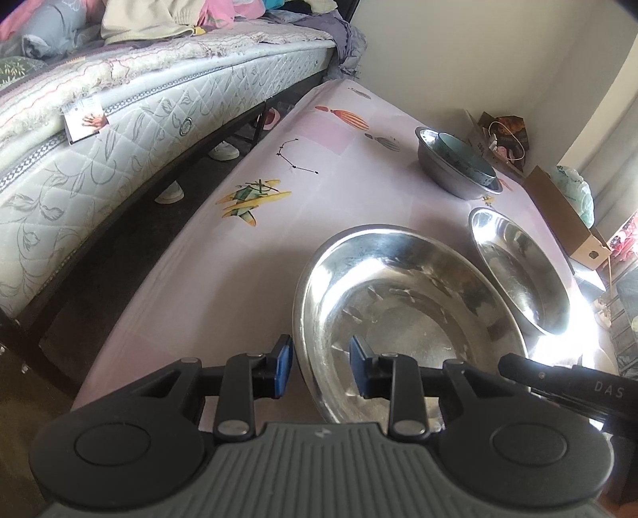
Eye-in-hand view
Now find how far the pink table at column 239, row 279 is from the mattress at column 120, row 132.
Estimated: 37.9 cm.
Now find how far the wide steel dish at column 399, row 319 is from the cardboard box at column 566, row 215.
Estimated: 98.7 cm.
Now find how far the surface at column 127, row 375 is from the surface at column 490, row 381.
Estimated: 17.5 cm.
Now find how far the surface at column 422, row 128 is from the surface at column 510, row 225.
Estimated: 21.0 cm.
